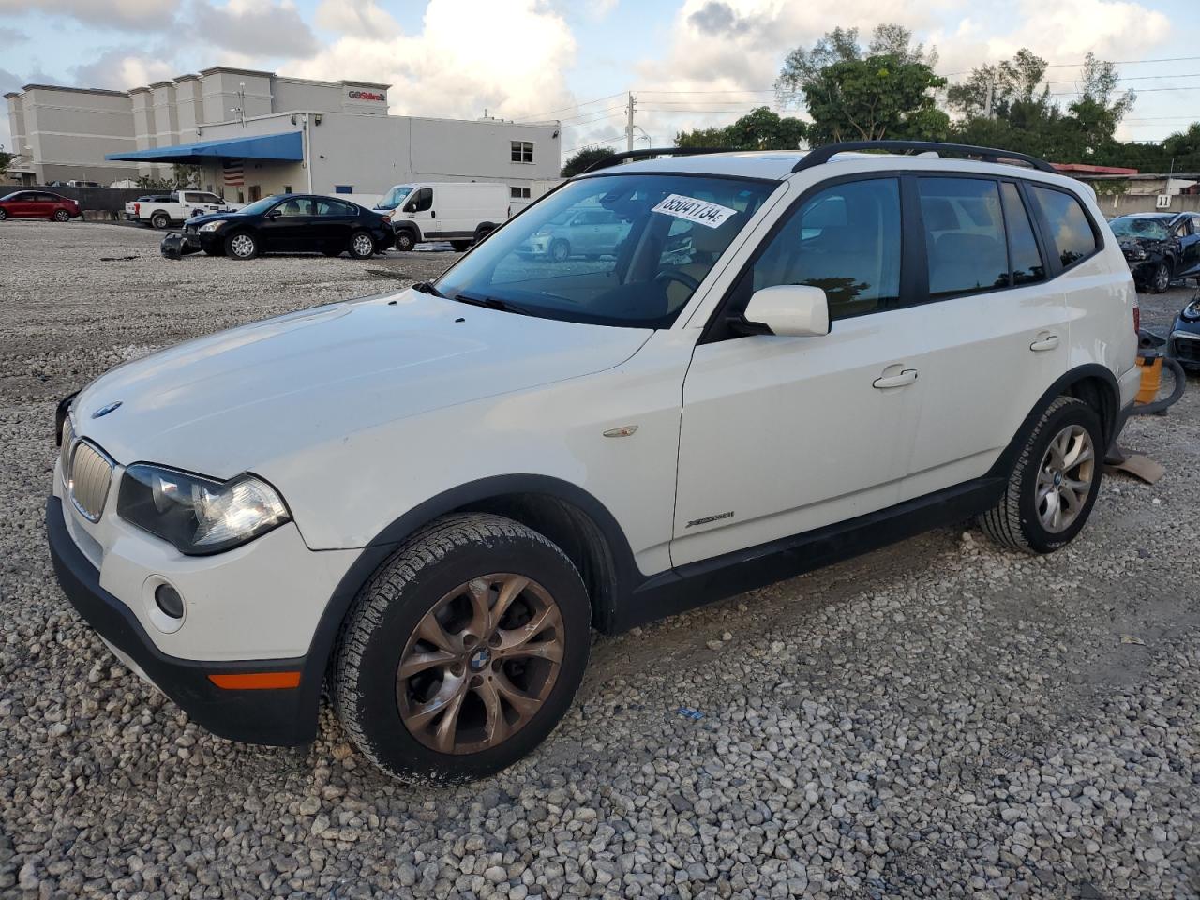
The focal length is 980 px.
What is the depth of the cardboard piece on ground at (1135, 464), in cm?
603.9
